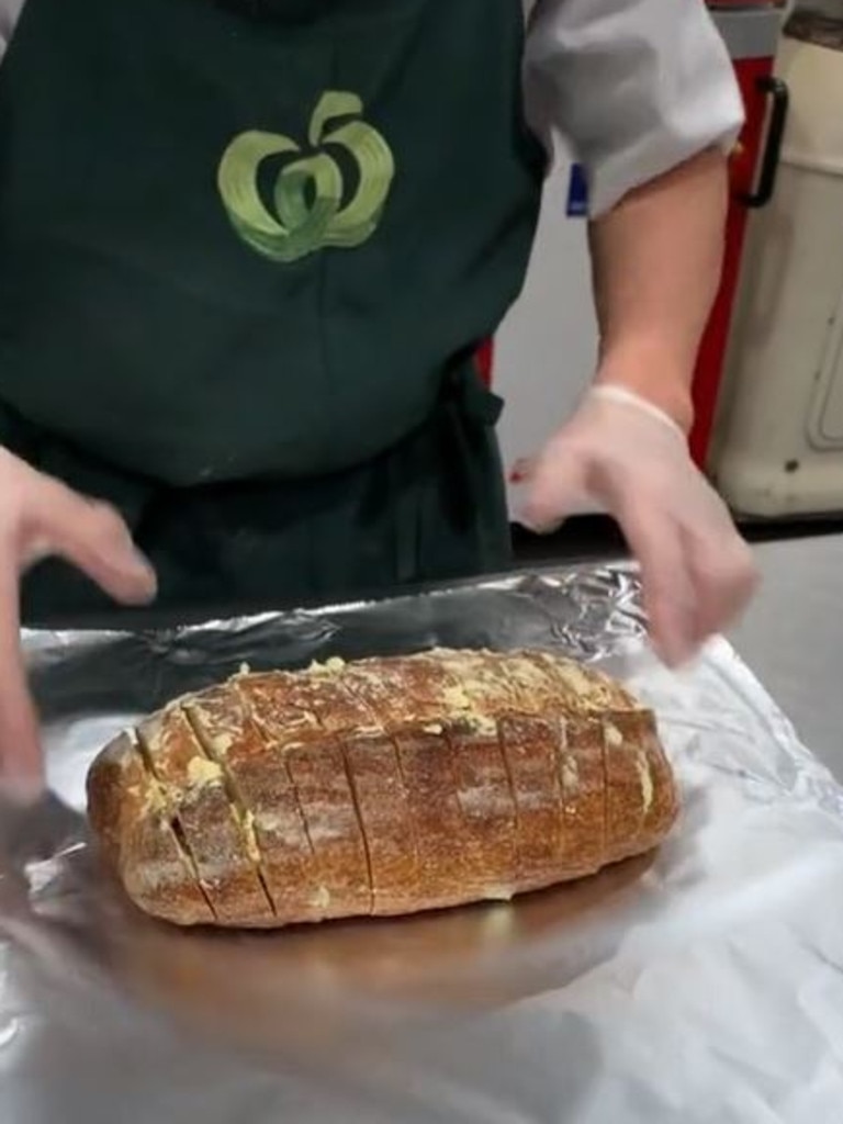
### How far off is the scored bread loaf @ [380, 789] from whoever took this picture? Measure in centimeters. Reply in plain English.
Measured from the camera, the scored bread loaf @ [380, 789] is 153 centimeters away.

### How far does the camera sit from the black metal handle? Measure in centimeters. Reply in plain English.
From the viewpoint of this photo, the black metal handle is 300 centimeters away.

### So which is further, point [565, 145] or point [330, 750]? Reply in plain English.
Depth comparison of point [565, 145] and point [330, 750]: the farther is point [565, 145].

